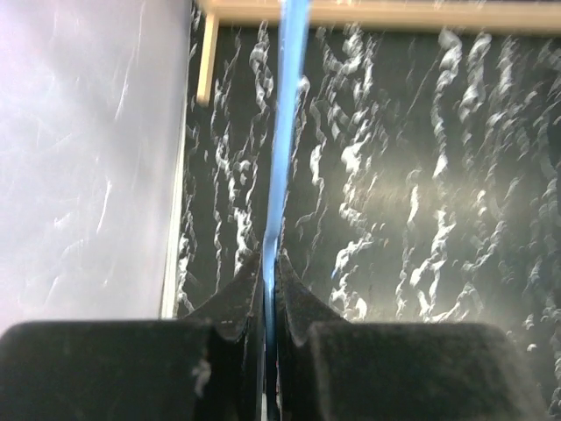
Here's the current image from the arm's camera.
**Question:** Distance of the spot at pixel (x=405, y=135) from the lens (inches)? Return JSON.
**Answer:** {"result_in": 19.5}

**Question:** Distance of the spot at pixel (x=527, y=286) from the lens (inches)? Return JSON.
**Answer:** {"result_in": 18.5}

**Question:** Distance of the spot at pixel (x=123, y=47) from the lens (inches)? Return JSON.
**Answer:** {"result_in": 15.7}

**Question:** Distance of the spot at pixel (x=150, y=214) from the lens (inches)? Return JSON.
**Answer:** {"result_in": 19.8}

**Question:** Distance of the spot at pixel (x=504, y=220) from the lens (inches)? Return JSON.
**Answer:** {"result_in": 18.7}

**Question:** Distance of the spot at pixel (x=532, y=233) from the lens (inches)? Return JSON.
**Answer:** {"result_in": 18.5}

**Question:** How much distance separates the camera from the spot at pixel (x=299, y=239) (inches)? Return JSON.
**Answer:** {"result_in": 20.1}

